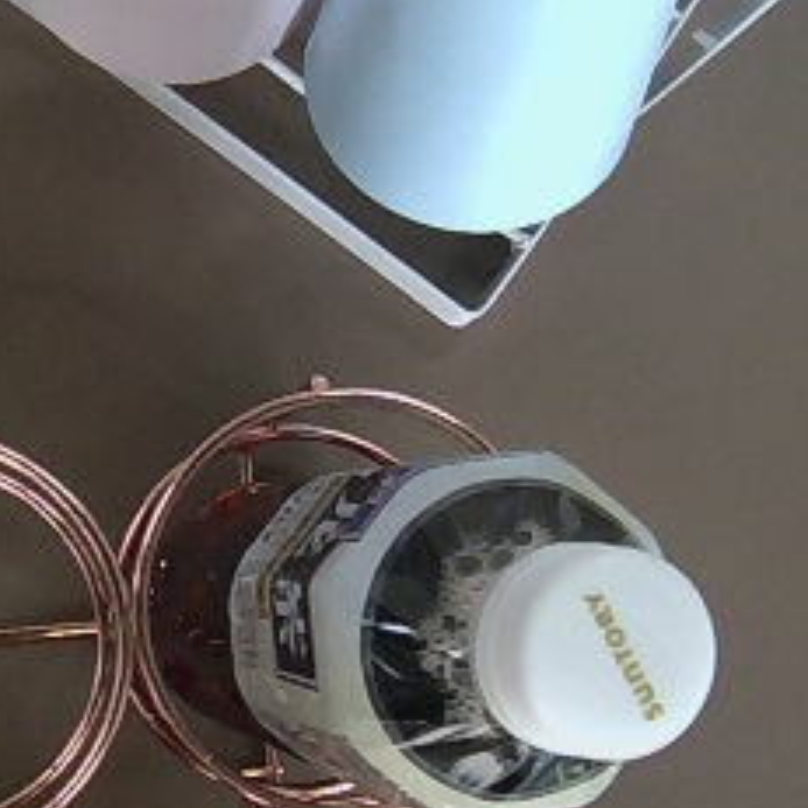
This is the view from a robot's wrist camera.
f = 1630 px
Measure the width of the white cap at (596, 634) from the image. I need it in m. 0.033 m
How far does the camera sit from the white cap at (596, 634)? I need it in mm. 225 mm
